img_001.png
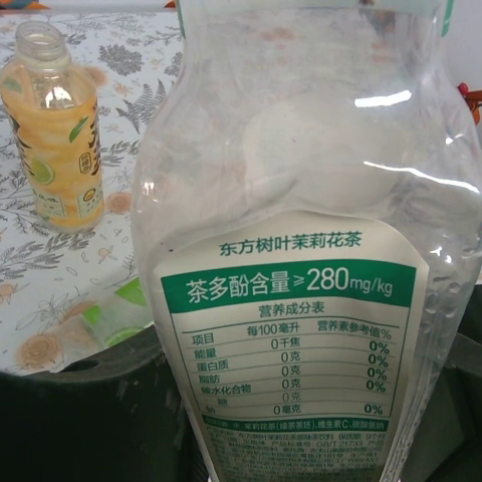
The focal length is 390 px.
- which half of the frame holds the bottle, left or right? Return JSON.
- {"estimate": "left"}
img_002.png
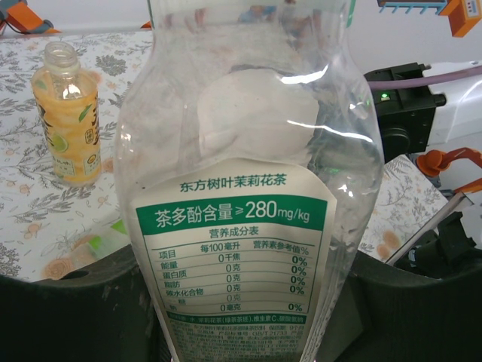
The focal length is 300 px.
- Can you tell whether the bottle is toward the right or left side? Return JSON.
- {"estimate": "left"}
